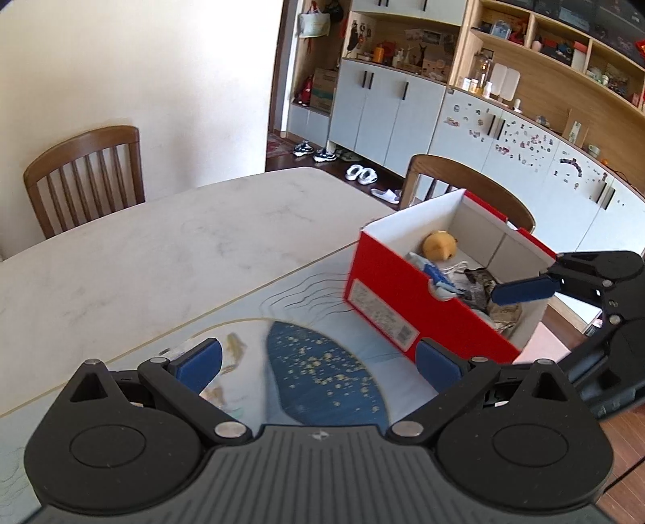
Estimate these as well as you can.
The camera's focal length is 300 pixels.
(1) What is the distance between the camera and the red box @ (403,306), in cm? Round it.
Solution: Approximately 31 cm.
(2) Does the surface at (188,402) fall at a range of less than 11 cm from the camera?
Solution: yes
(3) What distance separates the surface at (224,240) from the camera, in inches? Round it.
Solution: The camera is 17 in from the surface at (224,240).
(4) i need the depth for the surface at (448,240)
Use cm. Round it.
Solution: It's about 44 cm away.
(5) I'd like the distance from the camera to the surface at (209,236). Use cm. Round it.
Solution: It's 44 cm away.
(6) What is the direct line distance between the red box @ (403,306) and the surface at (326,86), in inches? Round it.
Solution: It's about 104 in.
